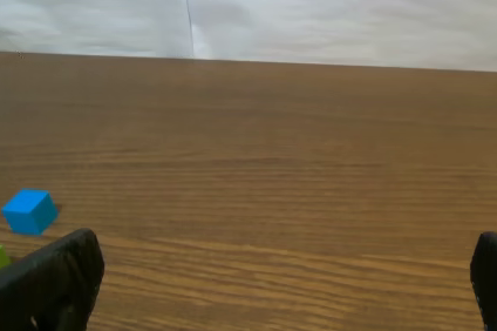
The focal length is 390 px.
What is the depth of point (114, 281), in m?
0.289
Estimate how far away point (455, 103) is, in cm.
52.1
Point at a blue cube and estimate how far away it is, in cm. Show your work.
Pixel: (31, 211)
Opposite edges: (15, 196), (46, 227)
Span in pixels = √((46 - 15)² + (227 - 196)²) = 44 px
True span ≈ 3.8 cm
Distance = focal length · true span / span in pixels = 390 · 3.8 / 44 = 33.7 cm
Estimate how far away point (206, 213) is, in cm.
35.1
